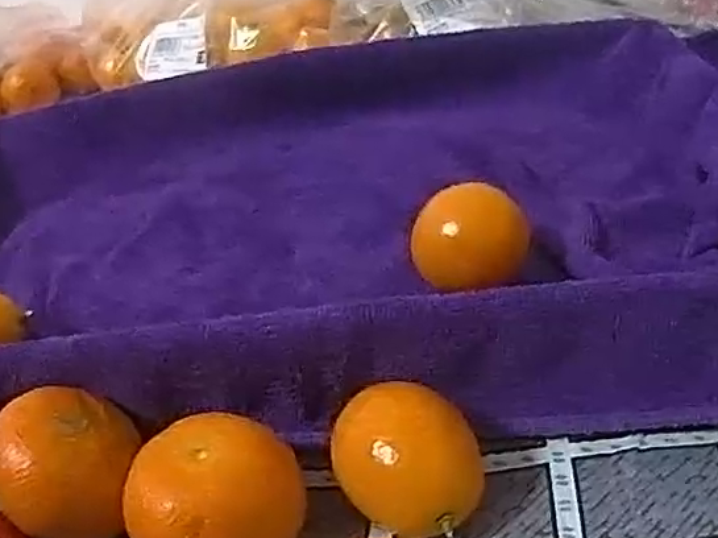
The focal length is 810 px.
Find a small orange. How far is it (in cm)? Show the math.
Location: (215, 491)
Edge pixels: (130, 535), (294, 457)
Apparent size = √((294 − 130)² + (535 − 457)²) = 182 px
Real size ≈ 4.0 cm
Depth = focal length × real size / apparent size = 810 × 4.0 / 182 = 17.8 cm
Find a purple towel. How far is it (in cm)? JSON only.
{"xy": [199, 241], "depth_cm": 28.9}
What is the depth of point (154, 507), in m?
0.17
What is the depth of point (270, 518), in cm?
16.8
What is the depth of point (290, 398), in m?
0.19
